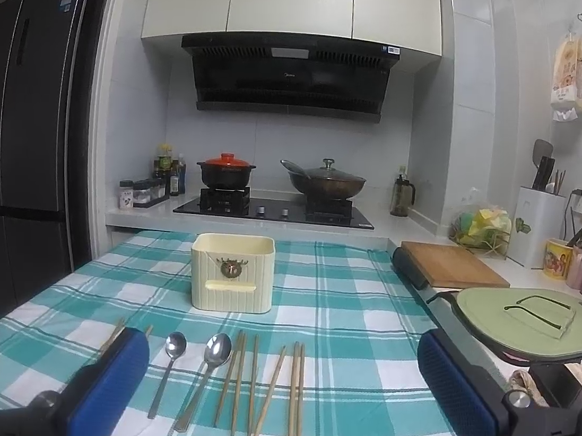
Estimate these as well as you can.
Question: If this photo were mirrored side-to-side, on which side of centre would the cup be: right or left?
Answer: left

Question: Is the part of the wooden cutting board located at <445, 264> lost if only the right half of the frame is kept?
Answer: no

